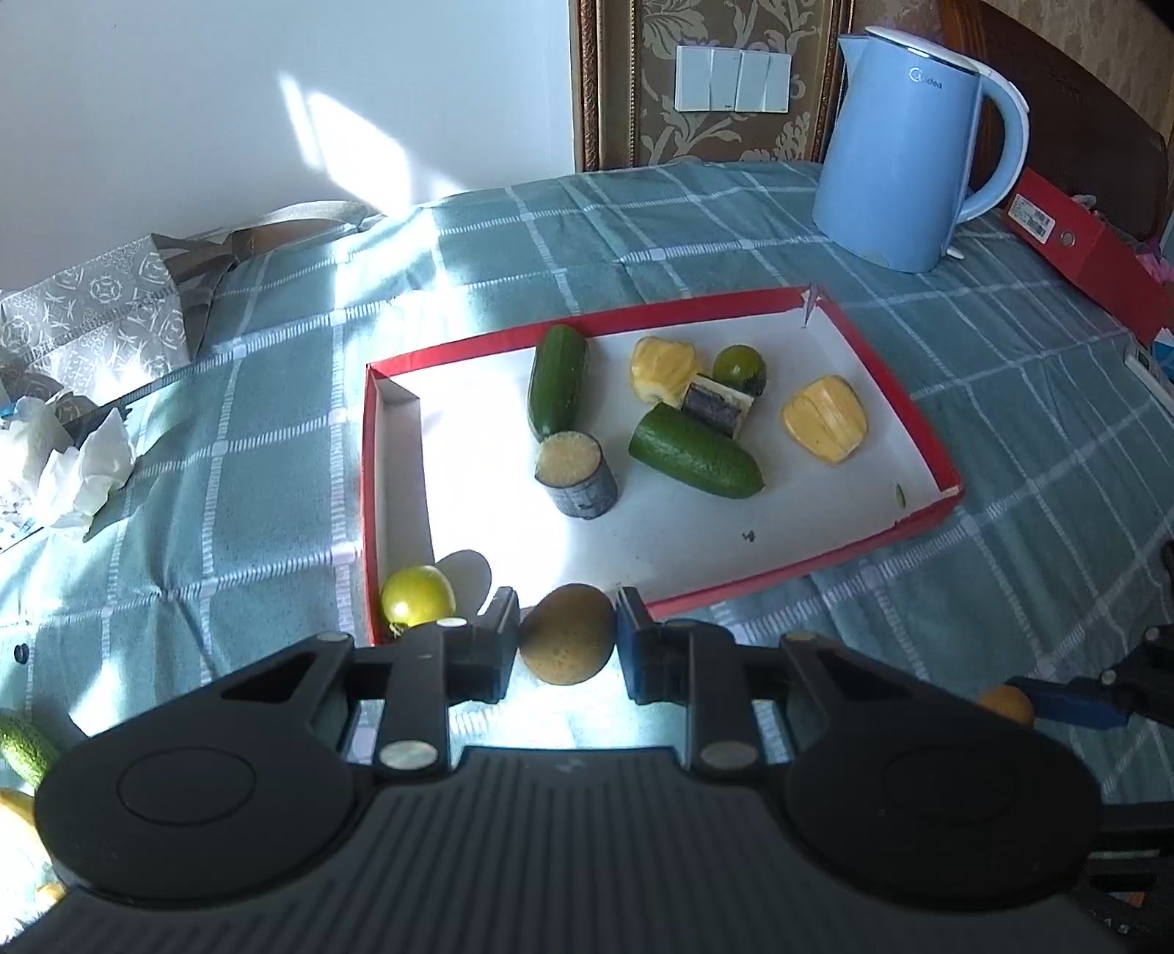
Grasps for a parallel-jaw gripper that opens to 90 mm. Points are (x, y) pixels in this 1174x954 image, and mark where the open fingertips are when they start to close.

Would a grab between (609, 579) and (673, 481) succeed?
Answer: No

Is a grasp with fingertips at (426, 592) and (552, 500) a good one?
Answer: No

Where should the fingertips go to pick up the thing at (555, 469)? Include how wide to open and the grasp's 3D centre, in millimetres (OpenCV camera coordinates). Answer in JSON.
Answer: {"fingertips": [[519, 494], [635, 490]], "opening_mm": 61, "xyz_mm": [5, 14, 286]}

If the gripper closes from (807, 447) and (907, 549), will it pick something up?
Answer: No

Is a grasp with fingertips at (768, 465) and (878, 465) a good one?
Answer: No

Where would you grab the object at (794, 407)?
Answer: [[767, 404], [871, 459]]

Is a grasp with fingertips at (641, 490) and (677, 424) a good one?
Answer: Yes

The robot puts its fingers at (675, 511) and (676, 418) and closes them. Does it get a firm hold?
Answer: Yes

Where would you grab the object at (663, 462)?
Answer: [[638, 512], [717, 423]]

